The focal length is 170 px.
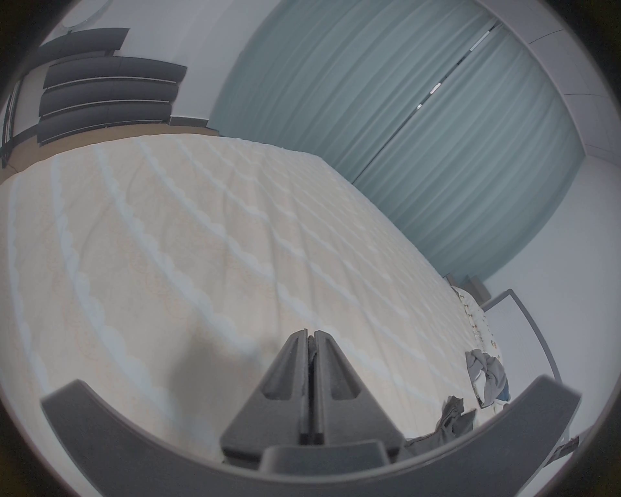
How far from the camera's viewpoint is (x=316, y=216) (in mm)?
379

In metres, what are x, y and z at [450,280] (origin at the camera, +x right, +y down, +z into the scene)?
(1.342, 0.302, 1.304)

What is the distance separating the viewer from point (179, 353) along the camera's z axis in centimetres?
9.3

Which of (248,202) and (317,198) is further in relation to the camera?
(317,198)

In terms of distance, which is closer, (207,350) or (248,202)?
(207,350)

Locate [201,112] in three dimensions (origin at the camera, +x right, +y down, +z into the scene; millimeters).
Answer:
(-1146, -1437, 1274)

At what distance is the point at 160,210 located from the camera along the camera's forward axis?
0.157 m

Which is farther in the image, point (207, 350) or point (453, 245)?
point (453, 245)

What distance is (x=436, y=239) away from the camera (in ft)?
4.261

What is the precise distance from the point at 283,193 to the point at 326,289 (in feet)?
0.775

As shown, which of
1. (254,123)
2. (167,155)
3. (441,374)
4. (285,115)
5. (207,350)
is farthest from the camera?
(254,123)

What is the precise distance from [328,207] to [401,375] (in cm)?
41.7

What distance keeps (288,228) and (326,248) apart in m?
0.080

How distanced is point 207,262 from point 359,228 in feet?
1.457

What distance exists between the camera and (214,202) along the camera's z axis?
21.9 cm

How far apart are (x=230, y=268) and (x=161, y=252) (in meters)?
0.073

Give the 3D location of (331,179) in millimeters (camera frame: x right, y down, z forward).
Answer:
(100, -326, 750)

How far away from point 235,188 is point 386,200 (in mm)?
1307

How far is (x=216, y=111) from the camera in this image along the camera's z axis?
4.432 ft

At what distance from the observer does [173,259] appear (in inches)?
5.37

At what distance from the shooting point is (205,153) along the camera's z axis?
0.940 ft

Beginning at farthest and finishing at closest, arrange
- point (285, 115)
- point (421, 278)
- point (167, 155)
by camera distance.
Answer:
point (285, 115) → point (421, 278) → point (167, 155)

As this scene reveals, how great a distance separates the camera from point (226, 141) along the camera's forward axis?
0.378 m
